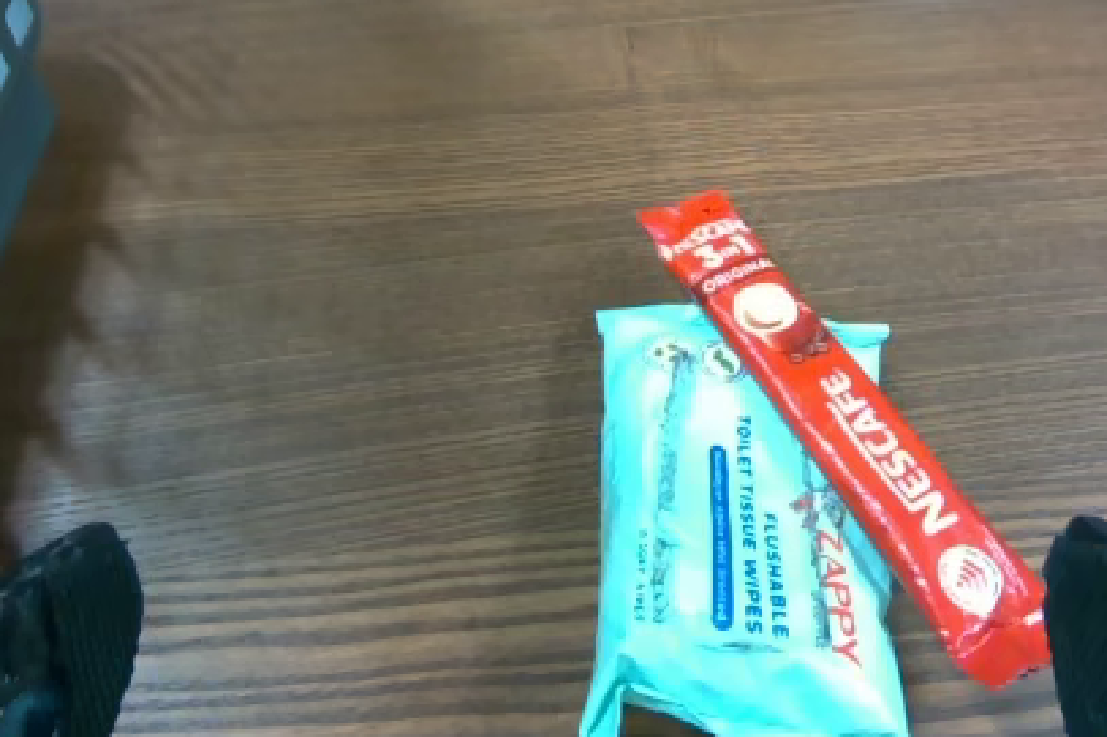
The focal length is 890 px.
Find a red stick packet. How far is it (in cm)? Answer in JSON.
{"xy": [964, 572], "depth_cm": 20.0}
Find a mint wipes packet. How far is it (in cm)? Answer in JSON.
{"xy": [746, 648], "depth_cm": 18.8}
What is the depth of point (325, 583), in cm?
22.8
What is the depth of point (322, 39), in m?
0.368
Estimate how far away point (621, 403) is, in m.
0.239
